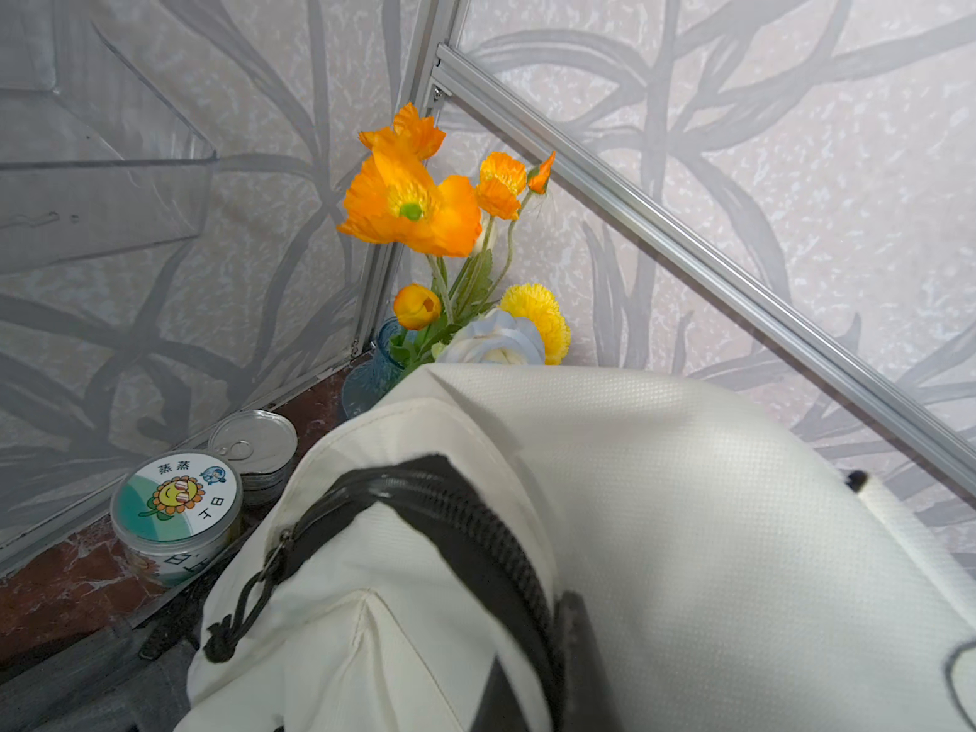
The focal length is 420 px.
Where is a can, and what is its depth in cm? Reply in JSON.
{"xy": [177, 505], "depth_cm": 35.3}
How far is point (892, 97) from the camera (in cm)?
35.1
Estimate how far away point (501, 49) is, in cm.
44.8
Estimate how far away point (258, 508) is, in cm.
42.6
